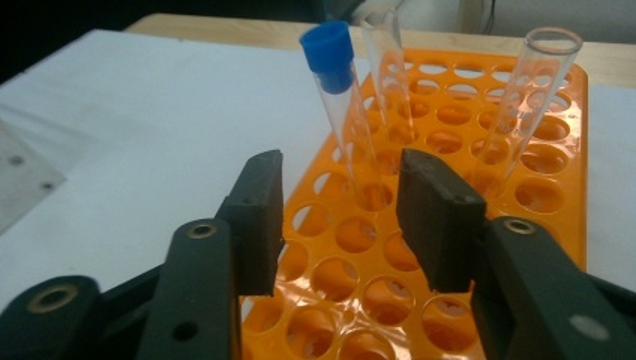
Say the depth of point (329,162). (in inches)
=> ~6.9 in
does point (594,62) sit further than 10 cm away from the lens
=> yep
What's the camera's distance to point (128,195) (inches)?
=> ~10.2 in
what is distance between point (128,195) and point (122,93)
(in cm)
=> ~17.1 cm
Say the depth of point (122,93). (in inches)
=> ~14.5 in
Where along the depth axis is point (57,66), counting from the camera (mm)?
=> ~448 mm
